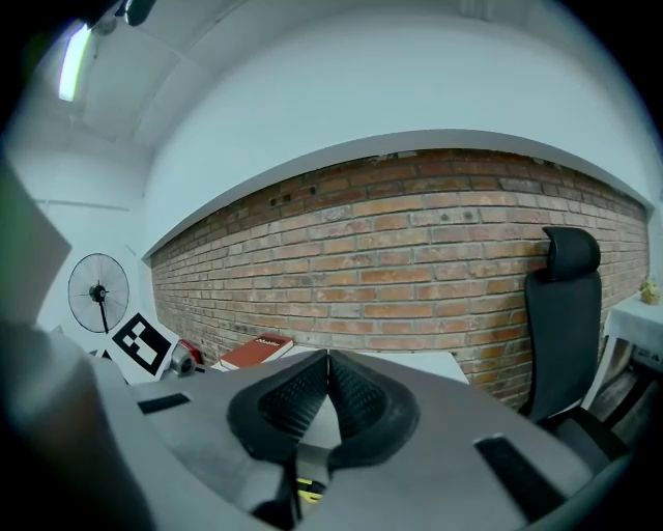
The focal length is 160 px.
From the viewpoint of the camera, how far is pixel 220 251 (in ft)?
2.42

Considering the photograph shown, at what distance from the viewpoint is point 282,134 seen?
17.06 inches

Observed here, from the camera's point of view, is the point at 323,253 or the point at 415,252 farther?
the point at 323,253

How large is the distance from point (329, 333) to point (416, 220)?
486 mm

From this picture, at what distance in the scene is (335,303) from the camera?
0.54m

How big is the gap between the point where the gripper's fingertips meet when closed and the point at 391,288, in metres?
0.42

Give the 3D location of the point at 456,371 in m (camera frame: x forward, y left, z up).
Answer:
(0.313, -0.338, -0.286)

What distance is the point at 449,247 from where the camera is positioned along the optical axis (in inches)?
16.30

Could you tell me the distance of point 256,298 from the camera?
657mm

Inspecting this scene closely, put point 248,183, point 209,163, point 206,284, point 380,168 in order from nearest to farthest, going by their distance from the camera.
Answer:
1. point 380,168
2. point 248,183
3. point 209,163
4. point 206,284

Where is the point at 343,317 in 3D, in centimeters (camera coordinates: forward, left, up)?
(53.1, -3.8, -17.8)

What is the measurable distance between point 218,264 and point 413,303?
3.074 ft

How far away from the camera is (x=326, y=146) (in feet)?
1.26

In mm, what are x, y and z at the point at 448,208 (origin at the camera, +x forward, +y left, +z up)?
(408, -360, 181)

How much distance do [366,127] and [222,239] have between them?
2.687ft

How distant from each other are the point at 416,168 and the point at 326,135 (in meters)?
0.30

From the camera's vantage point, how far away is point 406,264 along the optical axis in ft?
1.51

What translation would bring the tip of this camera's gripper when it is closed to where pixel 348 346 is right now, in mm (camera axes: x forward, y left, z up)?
(420, -65, -235)

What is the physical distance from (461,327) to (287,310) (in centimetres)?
62.9

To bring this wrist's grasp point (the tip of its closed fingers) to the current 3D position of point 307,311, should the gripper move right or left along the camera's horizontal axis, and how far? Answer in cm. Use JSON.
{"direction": "left", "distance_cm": 8.9}

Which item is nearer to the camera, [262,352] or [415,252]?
[415,252]

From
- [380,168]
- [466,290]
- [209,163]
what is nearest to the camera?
[466,290]

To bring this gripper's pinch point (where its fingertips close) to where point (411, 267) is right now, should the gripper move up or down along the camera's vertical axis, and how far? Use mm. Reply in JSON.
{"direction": "up", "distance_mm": 53}

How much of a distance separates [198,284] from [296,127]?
104.0 centimetres

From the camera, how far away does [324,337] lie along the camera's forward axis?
55.5 centimetres

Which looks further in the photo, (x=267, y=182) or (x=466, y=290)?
(x=267, y=182)

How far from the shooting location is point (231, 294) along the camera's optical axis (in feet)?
2.34
